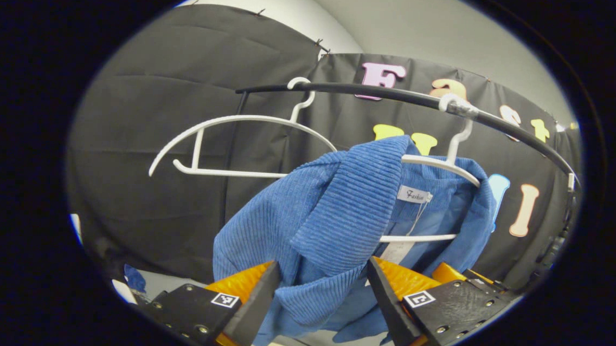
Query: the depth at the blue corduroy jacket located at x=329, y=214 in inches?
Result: About 4.2 inches.
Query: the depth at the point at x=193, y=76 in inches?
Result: About 22.2 inches.
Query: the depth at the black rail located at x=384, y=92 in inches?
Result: About 7.3 inches.
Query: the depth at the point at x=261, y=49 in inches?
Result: About 29.8 inches.
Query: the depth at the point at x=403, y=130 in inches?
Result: About 30.3 inches.
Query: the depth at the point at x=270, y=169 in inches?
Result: About 39.6 inches.
